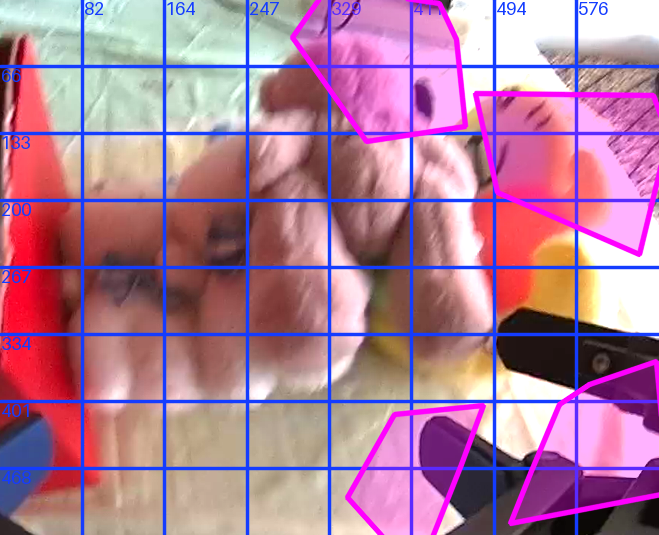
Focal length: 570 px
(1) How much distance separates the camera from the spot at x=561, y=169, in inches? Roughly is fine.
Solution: ~10 inches.
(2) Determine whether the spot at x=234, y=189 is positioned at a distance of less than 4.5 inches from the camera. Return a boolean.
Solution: False
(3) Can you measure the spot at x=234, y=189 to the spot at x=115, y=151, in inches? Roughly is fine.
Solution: ~8 inches.
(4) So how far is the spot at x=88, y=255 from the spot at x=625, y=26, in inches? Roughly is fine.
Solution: ~35 inches.
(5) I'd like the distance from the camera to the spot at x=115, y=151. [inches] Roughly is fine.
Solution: ~14 inches.
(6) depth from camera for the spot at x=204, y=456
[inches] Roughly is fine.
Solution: ~10 inches.
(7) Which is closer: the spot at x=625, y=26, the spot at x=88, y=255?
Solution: The spot at x=88, y=255.
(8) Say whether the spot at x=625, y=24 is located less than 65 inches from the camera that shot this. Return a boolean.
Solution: True
